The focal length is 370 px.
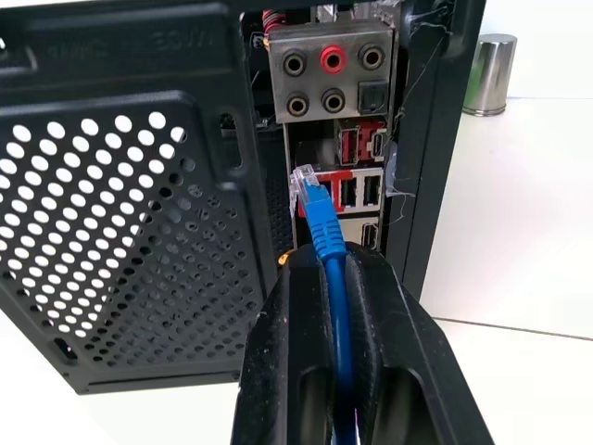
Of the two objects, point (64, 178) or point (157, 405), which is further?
point (157, 405)

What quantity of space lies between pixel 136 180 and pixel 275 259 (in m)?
0.064

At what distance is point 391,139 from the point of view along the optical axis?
0.127 meters

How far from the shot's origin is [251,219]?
14.2cm

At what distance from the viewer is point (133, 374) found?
204 mm

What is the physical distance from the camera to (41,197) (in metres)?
0.129

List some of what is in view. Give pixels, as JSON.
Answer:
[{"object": "blue cable", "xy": [326, 243]}]

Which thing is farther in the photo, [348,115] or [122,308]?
[122,308]

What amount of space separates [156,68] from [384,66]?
68 mm

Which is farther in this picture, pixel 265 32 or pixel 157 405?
pixel 157 405

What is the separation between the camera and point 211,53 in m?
0.105

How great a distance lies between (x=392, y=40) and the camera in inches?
4.23

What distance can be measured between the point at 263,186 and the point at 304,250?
5.4 centimetres

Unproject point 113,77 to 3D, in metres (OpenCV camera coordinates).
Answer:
(-0.053, -0.043, 0.107)

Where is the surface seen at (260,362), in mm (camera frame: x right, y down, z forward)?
(-5, 23, 60)

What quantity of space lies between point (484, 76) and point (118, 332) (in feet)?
1.412

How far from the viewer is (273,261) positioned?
0.516 ft

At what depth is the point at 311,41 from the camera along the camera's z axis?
106mm
